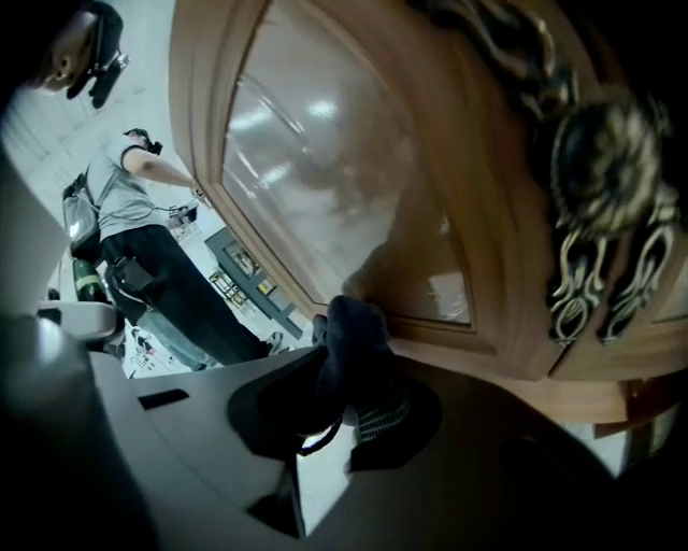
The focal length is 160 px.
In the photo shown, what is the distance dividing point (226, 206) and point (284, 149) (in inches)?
5.48

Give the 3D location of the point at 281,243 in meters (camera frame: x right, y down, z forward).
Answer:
(-0.057, -0.025, 0.147)

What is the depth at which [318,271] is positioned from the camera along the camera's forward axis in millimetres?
139

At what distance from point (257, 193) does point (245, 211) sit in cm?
5.0

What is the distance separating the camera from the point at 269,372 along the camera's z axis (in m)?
0.067

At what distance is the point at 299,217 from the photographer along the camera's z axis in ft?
0.330

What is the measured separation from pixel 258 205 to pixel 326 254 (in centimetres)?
7.4

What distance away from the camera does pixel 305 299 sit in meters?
0.211

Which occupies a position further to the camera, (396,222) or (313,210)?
(313,210)

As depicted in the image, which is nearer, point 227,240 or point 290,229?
point 290,229

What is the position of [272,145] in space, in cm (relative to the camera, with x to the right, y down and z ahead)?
(-3.6, -6.5, 6.9)

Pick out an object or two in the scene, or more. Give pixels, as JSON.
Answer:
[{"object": "glossy door panel", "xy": [356, 184]}, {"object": "ornate metal handle", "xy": [603, 163]}]

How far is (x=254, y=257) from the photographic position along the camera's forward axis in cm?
20.7

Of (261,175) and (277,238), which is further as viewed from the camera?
(277,238)

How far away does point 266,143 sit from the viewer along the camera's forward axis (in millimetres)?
70

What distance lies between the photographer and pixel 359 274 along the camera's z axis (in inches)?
4.13

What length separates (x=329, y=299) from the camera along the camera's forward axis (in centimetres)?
16.7

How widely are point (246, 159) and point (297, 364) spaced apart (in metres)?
0.131
